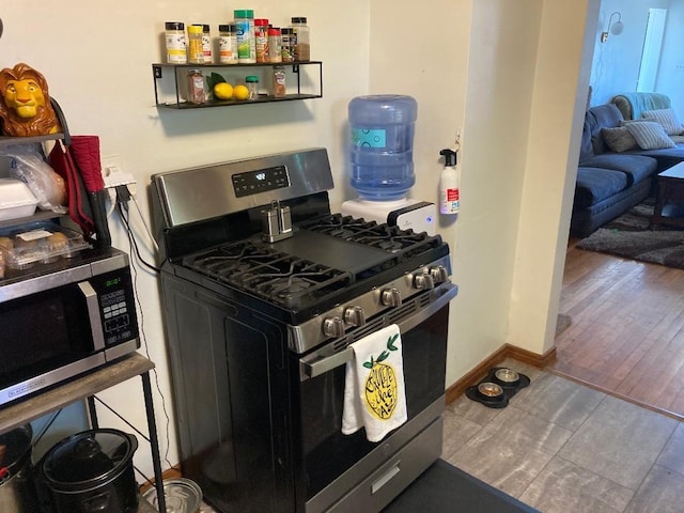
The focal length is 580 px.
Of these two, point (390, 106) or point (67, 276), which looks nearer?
point (67, 276)

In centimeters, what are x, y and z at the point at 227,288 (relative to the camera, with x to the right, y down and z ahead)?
(-31, 9, 158)

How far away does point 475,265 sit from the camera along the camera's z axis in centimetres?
248

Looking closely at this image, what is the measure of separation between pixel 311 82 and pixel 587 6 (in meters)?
1.15

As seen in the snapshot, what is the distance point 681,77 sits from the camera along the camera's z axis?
24.6 ft

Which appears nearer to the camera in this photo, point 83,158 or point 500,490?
point 83,158

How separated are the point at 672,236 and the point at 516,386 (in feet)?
9.62

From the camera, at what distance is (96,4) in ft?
5.08

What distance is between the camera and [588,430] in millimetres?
2402

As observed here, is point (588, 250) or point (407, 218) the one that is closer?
point (407, 218)

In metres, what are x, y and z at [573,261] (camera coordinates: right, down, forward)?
(1.70, 0.04, 4.27)

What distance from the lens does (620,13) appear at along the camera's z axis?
21.2 feet

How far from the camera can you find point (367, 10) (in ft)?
7.49

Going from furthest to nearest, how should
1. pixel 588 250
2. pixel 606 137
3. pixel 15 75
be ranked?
1. pixel 606 137
2. pixel 588 250
3. pixel 15 75

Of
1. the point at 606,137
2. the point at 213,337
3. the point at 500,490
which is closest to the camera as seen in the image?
the point at 213,337

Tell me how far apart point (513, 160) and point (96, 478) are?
6.55 ft

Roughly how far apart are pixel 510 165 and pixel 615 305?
1.54 metres

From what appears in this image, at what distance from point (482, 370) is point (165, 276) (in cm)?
162

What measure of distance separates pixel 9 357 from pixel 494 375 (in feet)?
6.85

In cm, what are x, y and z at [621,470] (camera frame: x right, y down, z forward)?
(104, 80, 217)

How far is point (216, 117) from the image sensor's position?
1.90 m

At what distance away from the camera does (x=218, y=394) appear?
1.76 metres

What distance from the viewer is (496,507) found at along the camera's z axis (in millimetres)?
1973
